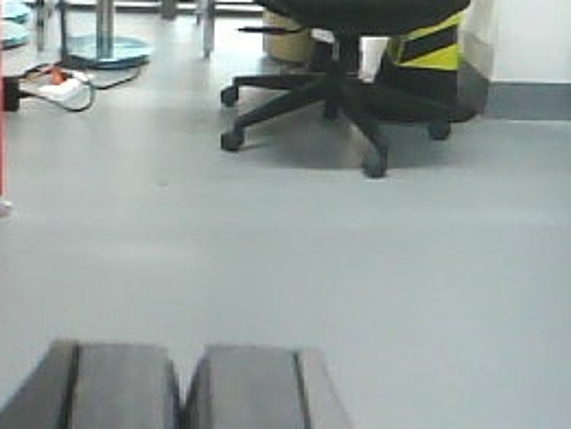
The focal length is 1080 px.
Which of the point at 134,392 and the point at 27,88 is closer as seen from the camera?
the point at 134,392

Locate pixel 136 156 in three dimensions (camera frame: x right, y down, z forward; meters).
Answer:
(-0.378, -0.150, 2.736)

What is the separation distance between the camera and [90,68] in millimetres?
3416

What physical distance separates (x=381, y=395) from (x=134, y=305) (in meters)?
0.498

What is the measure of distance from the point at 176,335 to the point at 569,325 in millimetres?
729

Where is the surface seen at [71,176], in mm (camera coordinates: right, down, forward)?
(-520, -94, 2589)

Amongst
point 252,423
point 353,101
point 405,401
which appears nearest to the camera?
point 252,423

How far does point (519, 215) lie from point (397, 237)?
33.3 centimetres

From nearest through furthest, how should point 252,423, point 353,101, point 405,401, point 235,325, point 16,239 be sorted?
point 252,423
point 405,401
point 235,325
point 16,239
point 353,101

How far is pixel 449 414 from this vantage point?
1.753 m

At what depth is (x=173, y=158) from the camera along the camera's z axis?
107.78 inches

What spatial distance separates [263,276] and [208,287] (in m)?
0.122

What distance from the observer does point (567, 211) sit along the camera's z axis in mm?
2596

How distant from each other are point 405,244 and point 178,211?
0.507 metres

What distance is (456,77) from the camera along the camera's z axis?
324.0 centimetres

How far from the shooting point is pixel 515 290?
7.163 ft

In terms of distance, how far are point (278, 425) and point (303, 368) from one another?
12 mm

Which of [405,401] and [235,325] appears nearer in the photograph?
[405,401]

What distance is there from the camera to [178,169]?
2.672 meters

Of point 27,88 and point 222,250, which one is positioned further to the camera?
point 27,88

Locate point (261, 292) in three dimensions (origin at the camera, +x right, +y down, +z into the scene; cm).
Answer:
(-4.6, 14.9, 208.6)

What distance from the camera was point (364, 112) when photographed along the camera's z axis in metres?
2.917

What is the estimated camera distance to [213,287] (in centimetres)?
209.0
